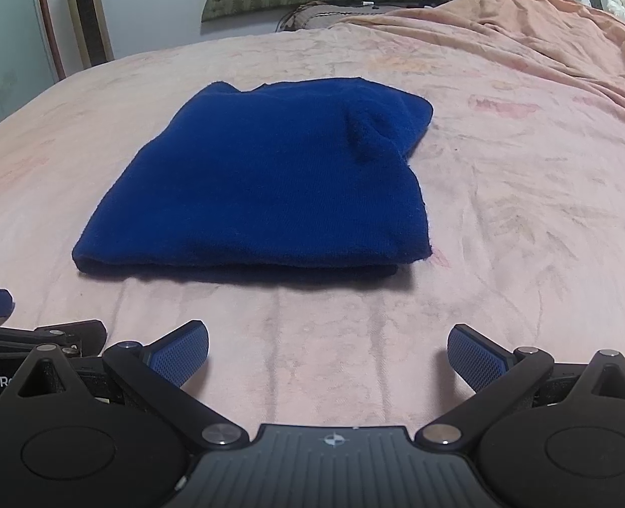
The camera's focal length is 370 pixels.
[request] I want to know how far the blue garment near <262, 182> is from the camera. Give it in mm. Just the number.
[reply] 223
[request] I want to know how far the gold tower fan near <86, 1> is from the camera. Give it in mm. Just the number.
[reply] 963
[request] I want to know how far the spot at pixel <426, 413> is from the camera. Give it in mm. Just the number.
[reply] 140
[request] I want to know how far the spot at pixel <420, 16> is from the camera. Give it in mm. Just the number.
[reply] 649
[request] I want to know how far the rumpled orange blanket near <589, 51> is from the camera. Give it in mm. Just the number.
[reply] 460
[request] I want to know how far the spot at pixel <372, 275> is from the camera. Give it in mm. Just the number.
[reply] 197
